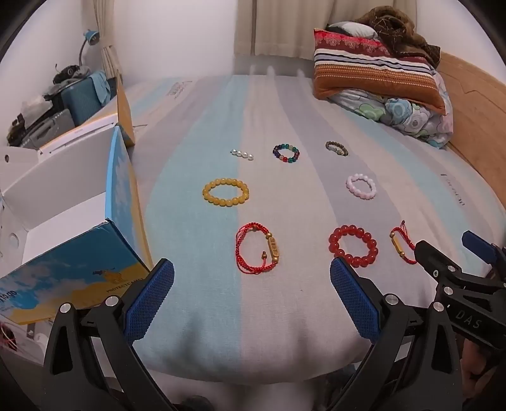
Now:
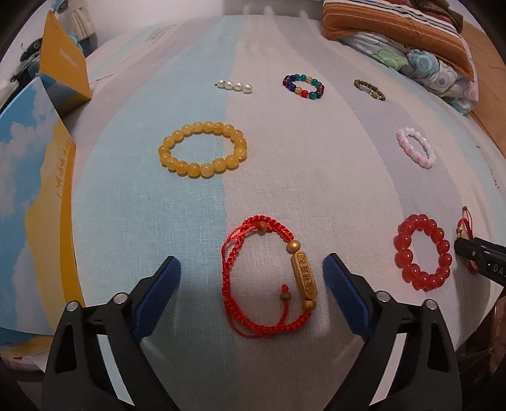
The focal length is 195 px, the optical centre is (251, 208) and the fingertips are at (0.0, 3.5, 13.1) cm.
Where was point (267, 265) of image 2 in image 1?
[257, 243]
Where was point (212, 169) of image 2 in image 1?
[231, 202]
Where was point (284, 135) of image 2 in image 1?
[269, 187]
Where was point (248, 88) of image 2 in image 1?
[250, 156]
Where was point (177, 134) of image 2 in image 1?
[212, 183]
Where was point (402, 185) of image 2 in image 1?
[340, 211]
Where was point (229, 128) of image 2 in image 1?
[240, 182]
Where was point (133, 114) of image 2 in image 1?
[179, 166]
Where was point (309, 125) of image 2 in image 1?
[284, 181]
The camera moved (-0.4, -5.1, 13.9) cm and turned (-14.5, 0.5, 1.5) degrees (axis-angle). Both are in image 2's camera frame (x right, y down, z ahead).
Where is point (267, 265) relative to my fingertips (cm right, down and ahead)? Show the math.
Same point in image 1: (257, 243)
Lens distortion: small
Corrected for the turn = (257, 243) rotated by (14.5, -0.5, -1.5) degrees = (255, 193)
Parallax in y = 193 - 265 = -72 px
Pixels from centre = 193 - 208 = -15 px
Depth = (focal length × move down - pixels from centre × move ahead) / parallax = (195 × (-5.1) - (-15) × 13.9) / (-72) = (-994.5 - (-208.5)) / (-72) = -786 / (-72) = 10.9 cm
Right of the camera ≈ 1.0 cm
Down from the camera ≈ 3.3 cm
From the fingertips = (right, down, depth) - fingertips = (1.0, 3.3, 10.9) - (0.0, 3.5, 13.1) = (1.0, -0.2, -2.2) cm
Between the fingers? yes
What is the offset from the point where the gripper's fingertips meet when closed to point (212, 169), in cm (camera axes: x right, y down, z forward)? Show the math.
Same point in image 1: (231, 202)
Lens distortion: small
Corrected for the turn = (231, 202) rotated by (14.5, -0.5, -1.5) degrees = (228, 152)
Parallax in y = 152 - 169 = -17 px
Pixels from centre = 152 - 208 = -56 px
Depth = (focal length × move down - pixels from centre × move ahead) / parallax = (195 × (-5.1) - (-56) × 13.9) / (-17) = (-994.5 - (-778.4)) / (-17) = -216.1 / (-17) = 12.7 cm
Right of the camera = (x - centre x) × depth / focal length = (212 - 251) × 12.7 / 195 = -2.5 cm
Down from the camera = (y - centre y) × depth / focal length = (169 - 208) × 12.7 / 195 = -2.5 cm
From the fingertips = (right, down, depth) - fingertips = (-2.5, -2.5, 12.7) - (0.0, 3.5, 13.1) = (-2.5, -6.0, -0.4) cm
Between the fingers? no
